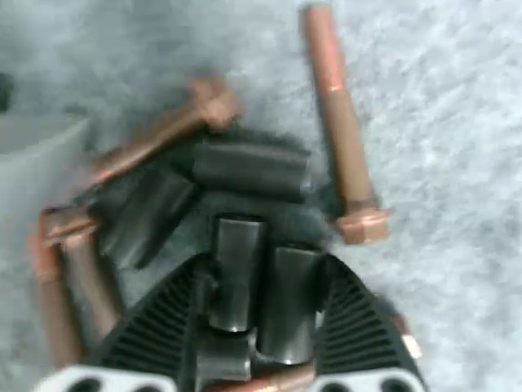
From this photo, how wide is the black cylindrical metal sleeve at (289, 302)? 1.8 cm
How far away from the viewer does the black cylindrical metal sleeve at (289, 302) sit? 11.6 cm
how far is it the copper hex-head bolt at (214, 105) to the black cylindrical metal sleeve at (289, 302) 6.7 cm
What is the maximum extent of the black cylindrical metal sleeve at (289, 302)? 3.6 cm
